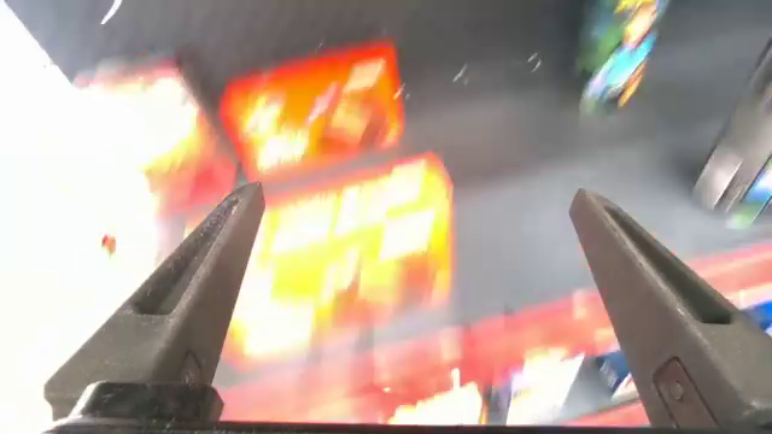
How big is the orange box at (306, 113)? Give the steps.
Physical span ~ 18.1 cm
Endpoints: (229, 132), (399, 91)
Span in the image = sqrt((399 - 229)**2 + (132 - 91)**2) = 175 px
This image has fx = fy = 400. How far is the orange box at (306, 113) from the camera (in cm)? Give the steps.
Depth = focal length * physical span / span in the image = 400 * 18.1 / 175 = 41.4 cm
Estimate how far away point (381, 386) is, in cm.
26.9
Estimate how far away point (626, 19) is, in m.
0.380
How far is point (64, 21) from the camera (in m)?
0.331
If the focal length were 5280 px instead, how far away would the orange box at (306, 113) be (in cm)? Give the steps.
Depth = focal length * physical span / span in the image = 5280 * 18.1 / 175 = 546.1 cm
